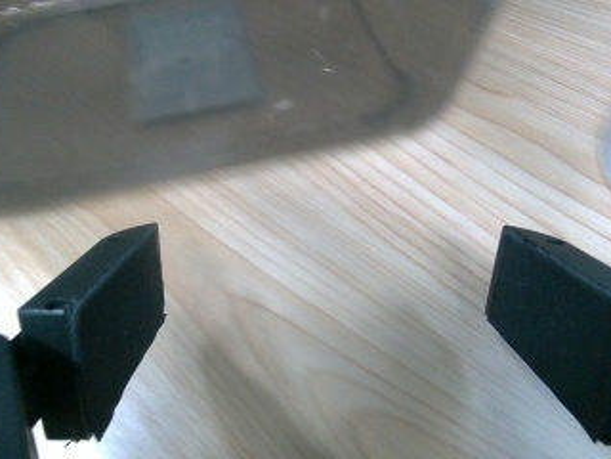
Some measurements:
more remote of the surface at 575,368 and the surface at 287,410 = The surface at 287,410
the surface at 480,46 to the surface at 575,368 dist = 0.15 m
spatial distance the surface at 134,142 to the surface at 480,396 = 0.14 m
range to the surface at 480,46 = 0.18 m
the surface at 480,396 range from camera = 0.11 m
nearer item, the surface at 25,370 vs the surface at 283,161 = The surface at 25,370
